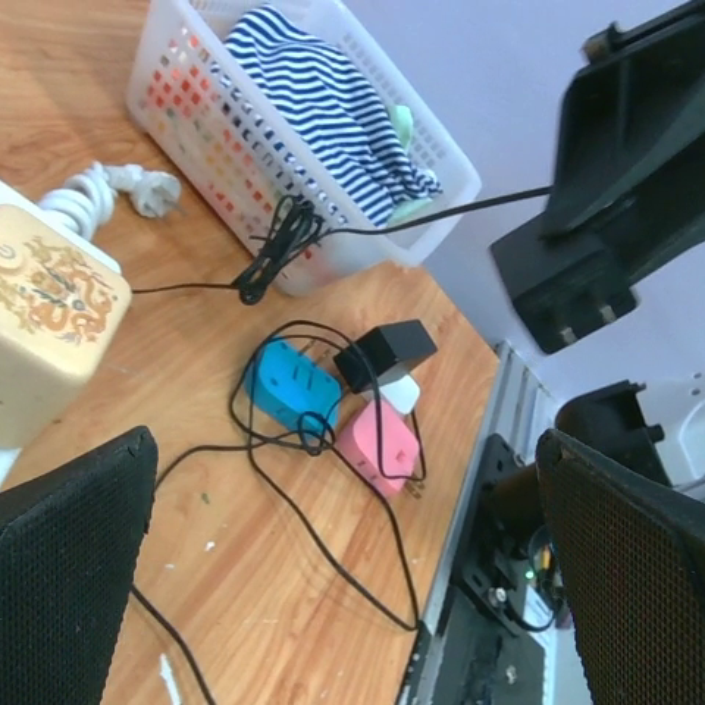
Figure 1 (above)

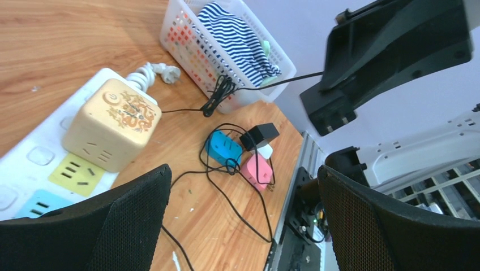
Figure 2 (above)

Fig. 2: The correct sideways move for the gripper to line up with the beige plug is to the left.
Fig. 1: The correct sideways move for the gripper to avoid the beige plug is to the right.
